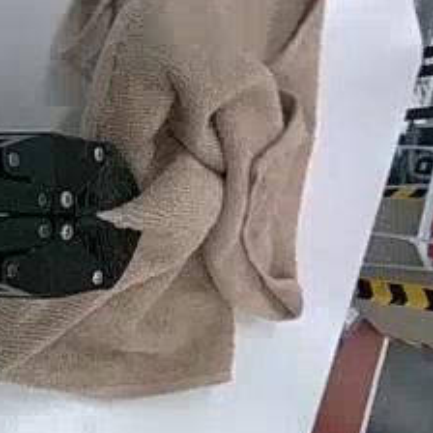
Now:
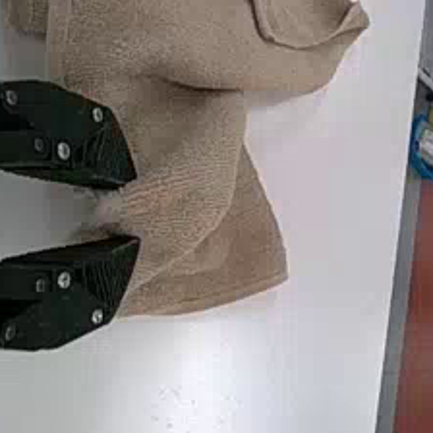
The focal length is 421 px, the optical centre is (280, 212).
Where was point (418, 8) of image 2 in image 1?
[344, 307]
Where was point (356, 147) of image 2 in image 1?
out of view
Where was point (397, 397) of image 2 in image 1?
out of view
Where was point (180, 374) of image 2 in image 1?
out of view
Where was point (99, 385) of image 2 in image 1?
out of view
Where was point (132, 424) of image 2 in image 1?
out of view
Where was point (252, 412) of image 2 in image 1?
out of view
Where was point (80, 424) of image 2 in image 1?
out of view
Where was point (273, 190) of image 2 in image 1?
out of view
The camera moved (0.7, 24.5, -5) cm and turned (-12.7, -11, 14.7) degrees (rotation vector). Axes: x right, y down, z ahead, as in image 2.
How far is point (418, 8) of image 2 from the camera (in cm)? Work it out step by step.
Match in image 1: (344, 307)
Lens distortion: small
With the camera's turn undone = (344, 307) rotated by (12.7, 11, -14.7) degrees = (439, 185)
Disparity in y = 185 - 8 = 177 px
Pixels from centre = 185 - 212 = -27 px
Depth = (focal length * move down - pixels from centre * move ahead) / disparity = (421 * 24.5 - (-27) * (-5)) / 177 = (10314.5 - 135) / 177 = 10179.5 / 177 = 57.5 cm
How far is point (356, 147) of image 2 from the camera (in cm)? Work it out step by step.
Match in image 1: out of view, so can't triangulate
Depth ≈ 46.2 cm
